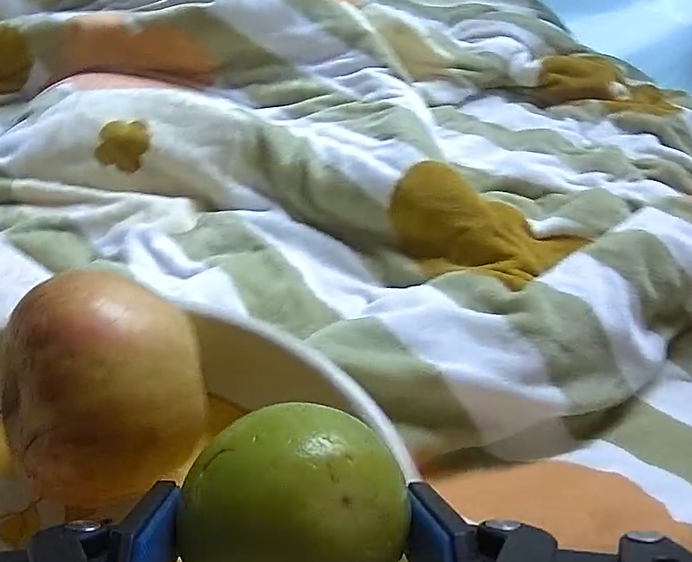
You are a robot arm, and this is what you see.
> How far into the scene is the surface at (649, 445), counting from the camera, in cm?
About 44.8 cm
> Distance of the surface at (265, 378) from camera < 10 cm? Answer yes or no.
No
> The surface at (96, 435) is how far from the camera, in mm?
About 158 mm
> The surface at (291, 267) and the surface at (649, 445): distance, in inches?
About 13.0 in
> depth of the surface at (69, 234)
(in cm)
About 60.2 cm
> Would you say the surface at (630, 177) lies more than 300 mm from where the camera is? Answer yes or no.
Yes
